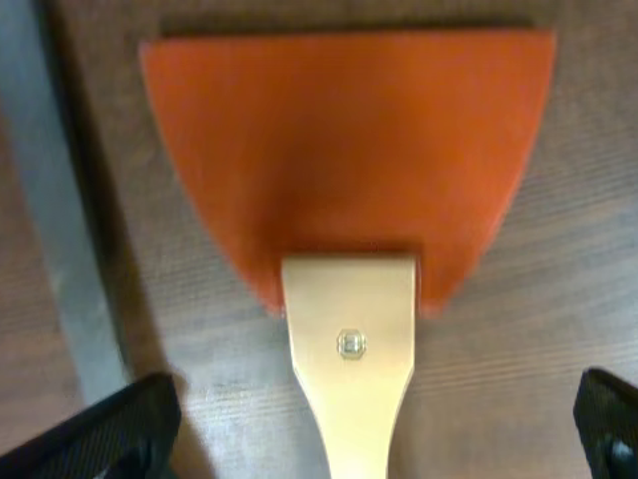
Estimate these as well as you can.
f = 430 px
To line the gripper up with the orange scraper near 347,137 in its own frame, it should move 1 cm left and 5 cm up.
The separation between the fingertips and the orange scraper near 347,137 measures 6 cm.
